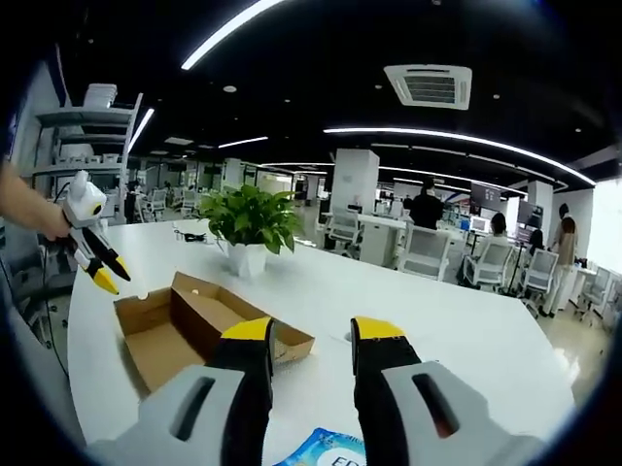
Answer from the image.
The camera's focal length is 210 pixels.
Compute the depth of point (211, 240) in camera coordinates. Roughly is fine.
108 centimeters
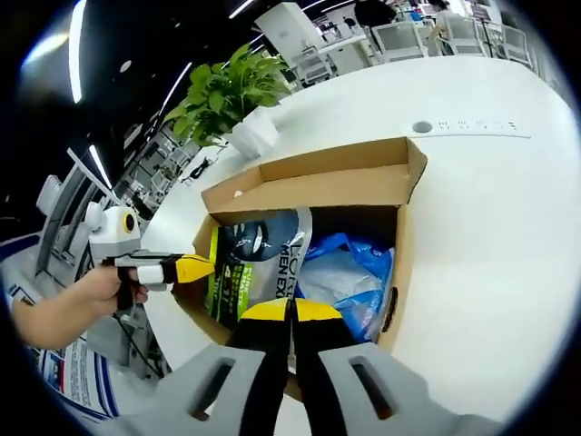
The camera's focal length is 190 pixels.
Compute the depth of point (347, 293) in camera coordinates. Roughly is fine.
14 centimeters
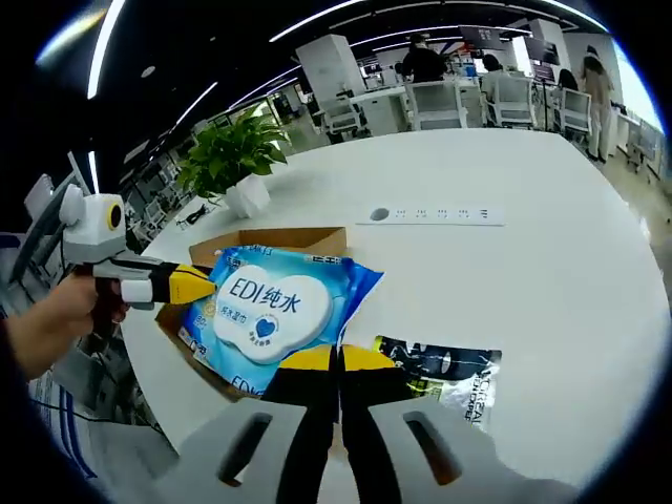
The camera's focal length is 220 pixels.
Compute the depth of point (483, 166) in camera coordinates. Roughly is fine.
45 centimeters
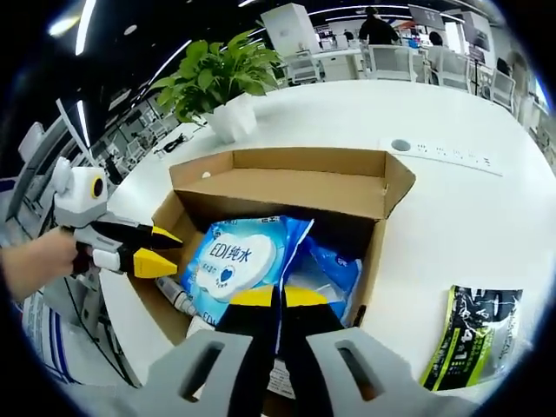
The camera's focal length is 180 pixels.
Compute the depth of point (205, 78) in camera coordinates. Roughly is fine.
31 centimeters
